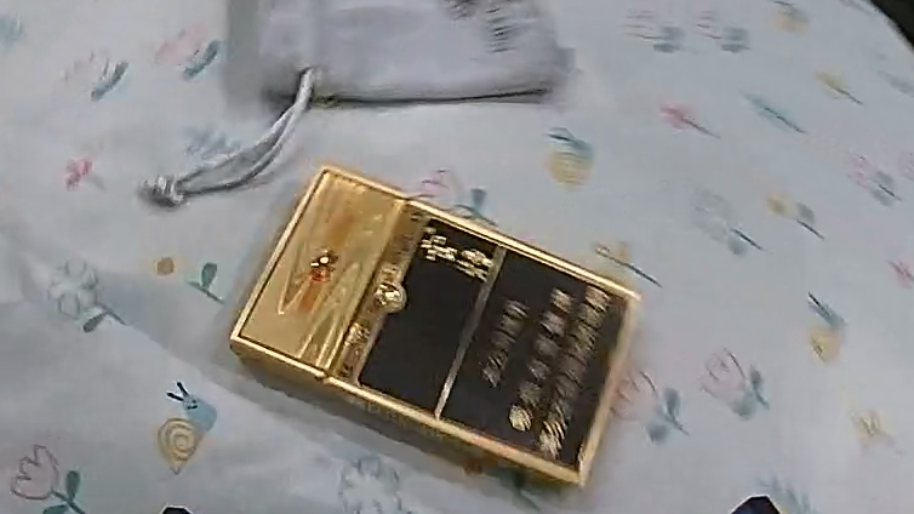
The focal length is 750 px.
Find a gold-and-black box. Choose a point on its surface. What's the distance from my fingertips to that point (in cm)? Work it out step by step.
Where the fingertips would meet: at (460, 495), depth ≈ 13.1 cm
Gold-and-black box: at (388, 300), depth ≈ 18.4 cm
Forward = object depth - fingertip depth = 18.4 - 13.1 = 5.3 cm
Right of the fingertips ≈ -1.8 cm
Down from the fingertips ≈ -3.5 cm
Total distance = √(forward² + right² + down²) = √(5.3² + (-1.8)² + (-3.5)²) = 6.6 cm
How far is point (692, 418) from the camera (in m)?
0.198
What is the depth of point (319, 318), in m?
0.179
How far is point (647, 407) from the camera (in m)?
0.197
